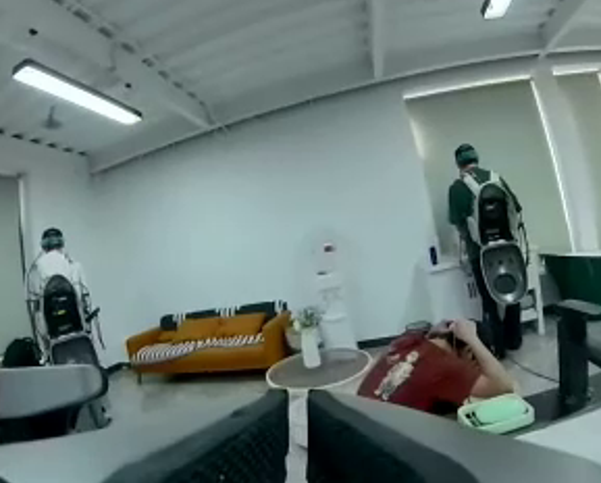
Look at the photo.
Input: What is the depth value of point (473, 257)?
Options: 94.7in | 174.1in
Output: 94.7in
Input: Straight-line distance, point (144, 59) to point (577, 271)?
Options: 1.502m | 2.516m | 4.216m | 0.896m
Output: 4.216m
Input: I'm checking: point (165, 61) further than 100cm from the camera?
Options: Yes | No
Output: Yes
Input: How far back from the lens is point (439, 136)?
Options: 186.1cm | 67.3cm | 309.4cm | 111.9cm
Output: 309.4cm
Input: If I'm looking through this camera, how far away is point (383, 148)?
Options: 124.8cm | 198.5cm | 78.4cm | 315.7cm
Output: 315.7cm
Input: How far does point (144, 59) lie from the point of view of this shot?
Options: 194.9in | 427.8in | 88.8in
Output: 88.8in
